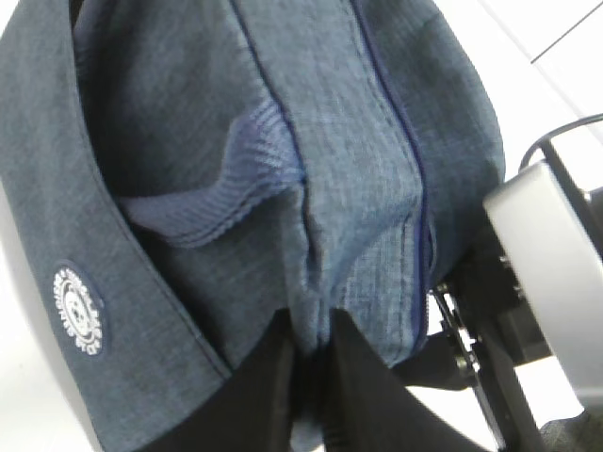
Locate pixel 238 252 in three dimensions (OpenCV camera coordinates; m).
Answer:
(-0.015, 0.010, 0.112)

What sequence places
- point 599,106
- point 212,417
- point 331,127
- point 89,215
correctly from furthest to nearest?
point 599,106 > point 89,215 > point 331,127 > point 212,417

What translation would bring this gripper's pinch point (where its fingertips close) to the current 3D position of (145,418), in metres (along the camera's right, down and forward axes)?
(-0.054, 0.033, 0.034)

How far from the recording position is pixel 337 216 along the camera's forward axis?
0.100 m

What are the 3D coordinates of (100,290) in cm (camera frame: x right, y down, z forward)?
(-6.6, 2.6, 15.4)

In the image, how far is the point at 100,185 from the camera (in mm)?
142

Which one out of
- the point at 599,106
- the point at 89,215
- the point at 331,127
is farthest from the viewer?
the point at 599,106

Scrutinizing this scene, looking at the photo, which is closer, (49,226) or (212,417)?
(212,417)

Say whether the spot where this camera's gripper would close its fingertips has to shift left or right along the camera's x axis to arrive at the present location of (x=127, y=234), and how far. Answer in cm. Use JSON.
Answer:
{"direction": "left", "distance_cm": 5.3}

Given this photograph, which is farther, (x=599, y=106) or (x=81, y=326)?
(x=599, y=106)

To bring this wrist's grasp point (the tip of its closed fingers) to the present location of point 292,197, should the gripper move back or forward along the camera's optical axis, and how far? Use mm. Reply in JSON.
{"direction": "back", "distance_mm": 26}

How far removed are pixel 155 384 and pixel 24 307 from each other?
0.124m

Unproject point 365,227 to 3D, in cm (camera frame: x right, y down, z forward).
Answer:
(1.5, 0.4, 11.2)

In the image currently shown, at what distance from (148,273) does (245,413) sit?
7.2 cm

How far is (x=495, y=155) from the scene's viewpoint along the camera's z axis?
175mm

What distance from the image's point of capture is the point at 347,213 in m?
0.103

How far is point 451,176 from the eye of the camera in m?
0.175

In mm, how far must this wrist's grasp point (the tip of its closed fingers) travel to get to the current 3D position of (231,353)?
21

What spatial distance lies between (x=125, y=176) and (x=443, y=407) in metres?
0.271

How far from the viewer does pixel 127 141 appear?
14.8 centimetres

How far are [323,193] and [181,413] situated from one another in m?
0.085

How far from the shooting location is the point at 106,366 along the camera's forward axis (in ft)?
0.537

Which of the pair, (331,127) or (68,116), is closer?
(331,127)

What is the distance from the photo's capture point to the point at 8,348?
0.716 feet

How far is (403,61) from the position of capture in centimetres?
19.2

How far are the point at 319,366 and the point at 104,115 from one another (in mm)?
111

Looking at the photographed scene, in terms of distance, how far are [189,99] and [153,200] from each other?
0.030m
